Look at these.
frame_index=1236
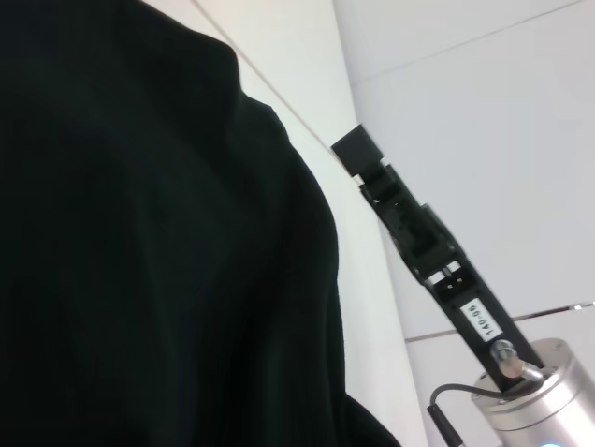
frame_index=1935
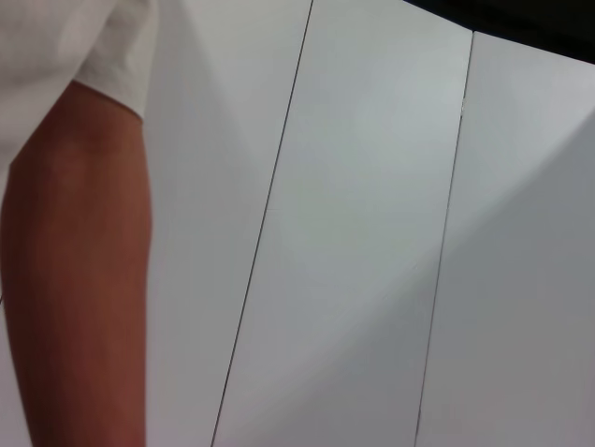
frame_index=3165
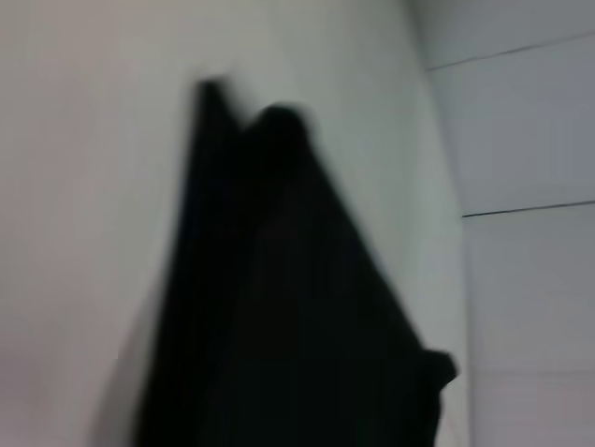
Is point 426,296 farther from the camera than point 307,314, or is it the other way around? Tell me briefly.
It would be point 426,296.

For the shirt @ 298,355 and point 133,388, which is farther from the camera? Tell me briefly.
The shirt @ 298,355, I'd say.

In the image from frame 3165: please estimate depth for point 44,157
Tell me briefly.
Looks like 180 mm.

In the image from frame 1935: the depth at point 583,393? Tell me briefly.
I'd estimate 1093 mm.

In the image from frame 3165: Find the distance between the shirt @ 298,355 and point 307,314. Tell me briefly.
I get 31 mm.

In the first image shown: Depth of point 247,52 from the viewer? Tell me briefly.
About 431 mm from the camera.

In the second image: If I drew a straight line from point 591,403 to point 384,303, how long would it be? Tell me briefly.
Roughly 437 mm.

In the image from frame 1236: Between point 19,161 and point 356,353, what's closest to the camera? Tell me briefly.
Point 19,161 is closest.

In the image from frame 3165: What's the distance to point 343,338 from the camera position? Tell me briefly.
415 mm.

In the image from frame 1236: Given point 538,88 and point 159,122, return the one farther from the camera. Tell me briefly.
Point 538,88 sits farther back.

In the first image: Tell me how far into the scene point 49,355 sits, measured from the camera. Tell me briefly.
The camera is 172 mm from point 49,355.

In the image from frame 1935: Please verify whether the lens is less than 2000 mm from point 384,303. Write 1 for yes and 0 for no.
1

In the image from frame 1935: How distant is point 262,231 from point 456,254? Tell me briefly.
Best guess: 395 mm.

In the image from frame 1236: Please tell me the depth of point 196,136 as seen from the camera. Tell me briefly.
287 mm.

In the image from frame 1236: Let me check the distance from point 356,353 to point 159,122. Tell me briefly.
I get 301 mm.

